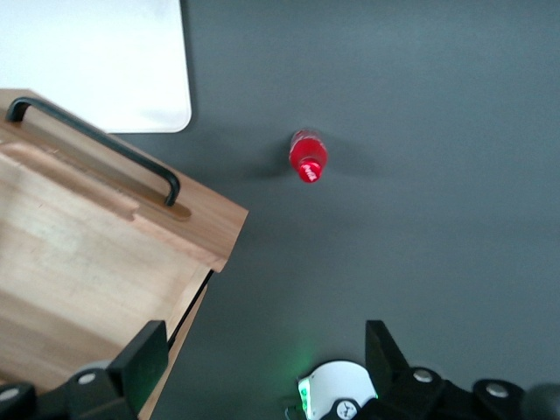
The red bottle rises 19 centimetres from the table.
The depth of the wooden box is 36 centimetres.
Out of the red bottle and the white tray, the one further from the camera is the white tray.
